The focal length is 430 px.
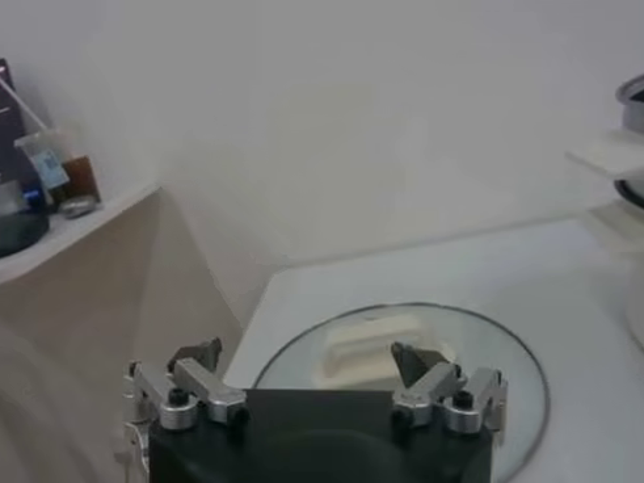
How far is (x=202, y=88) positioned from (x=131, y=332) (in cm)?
52.6

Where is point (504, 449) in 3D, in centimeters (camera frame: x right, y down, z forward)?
(14.0, 16.0, 33.9)

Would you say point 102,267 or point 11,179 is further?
point 102,267

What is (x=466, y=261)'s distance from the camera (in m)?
0.606

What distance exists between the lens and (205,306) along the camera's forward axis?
2.708 ft

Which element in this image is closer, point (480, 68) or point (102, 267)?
point (480, 68)

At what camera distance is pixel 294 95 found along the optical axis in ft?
2.149

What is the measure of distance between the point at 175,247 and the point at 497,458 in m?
0.628

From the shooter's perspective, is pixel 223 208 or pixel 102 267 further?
pixel 102 267

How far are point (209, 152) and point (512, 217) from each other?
0.489 metres

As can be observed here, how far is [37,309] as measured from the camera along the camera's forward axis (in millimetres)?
903

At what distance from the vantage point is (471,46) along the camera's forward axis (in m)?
0.600

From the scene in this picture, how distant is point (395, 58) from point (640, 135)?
14.93 inches

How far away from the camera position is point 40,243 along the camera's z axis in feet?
1.710

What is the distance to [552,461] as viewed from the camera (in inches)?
12.60

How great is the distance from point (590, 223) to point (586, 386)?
0.135 meters

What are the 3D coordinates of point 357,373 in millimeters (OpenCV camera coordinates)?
(32, 123, 406)

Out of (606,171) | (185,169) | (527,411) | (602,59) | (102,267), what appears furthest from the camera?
(102,267)

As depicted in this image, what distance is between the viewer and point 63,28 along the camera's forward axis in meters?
0.670

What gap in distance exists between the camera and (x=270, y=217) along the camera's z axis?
0.733 metres

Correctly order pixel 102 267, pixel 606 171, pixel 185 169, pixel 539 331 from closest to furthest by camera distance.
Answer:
pixel 606 171
pixel 539 331
pixel 185 169
pixel 102 267

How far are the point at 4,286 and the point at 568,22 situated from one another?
3.712ft

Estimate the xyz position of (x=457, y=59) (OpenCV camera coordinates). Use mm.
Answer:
(185, -251, 608)
